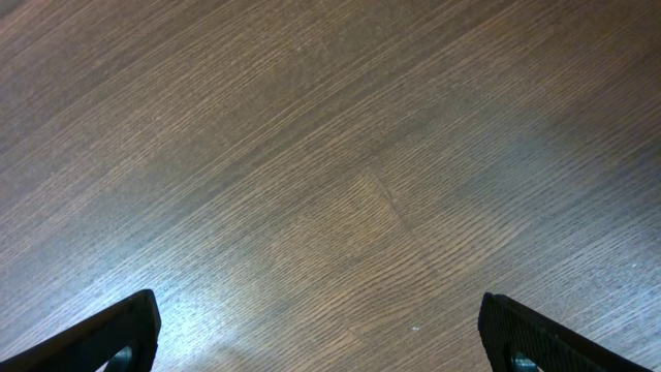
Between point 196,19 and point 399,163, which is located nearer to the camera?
point 399,163

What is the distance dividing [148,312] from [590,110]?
296mm

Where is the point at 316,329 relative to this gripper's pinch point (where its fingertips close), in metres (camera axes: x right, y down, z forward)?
(-0.008, 0.072, 0.152)

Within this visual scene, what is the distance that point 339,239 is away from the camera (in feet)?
0.819

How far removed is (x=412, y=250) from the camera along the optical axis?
24.4 centimetres

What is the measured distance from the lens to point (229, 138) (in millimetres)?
263

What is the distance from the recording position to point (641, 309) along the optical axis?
8.98 inches

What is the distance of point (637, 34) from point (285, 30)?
0.852 feet

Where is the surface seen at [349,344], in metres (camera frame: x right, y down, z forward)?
(0.016, 0.117, 0.244)

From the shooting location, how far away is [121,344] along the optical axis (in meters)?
0.077

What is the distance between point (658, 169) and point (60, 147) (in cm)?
45.6

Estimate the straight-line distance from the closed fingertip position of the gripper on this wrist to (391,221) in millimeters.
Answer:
160

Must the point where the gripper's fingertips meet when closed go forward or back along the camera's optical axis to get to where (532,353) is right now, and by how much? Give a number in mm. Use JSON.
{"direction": "back", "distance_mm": 22}

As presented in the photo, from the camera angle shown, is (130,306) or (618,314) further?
(618,314)

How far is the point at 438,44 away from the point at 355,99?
0.075 metres

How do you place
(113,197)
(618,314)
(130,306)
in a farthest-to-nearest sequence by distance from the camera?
(113,197) → (618,314) → (130,306)

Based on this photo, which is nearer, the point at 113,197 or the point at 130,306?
the point at 130,306

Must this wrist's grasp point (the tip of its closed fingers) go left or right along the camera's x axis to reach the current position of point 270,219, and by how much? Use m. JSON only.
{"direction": "left", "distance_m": 0.043}

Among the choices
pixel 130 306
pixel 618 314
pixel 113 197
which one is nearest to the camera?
pixel 130 306

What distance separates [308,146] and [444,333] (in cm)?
16.9

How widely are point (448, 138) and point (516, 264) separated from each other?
102 mm

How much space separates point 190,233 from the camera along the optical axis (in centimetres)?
26.0

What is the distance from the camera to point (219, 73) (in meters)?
0.267

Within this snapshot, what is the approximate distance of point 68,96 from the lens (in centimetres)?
27.8

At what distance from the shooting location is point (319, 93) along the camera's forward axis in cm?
25.9

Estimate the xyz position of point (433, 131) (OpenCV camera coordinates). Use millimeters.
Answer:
(79, -39, 249)

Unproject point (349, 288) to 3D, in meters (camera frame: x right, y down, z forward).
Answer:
(0.016, 0.077, 0.246)
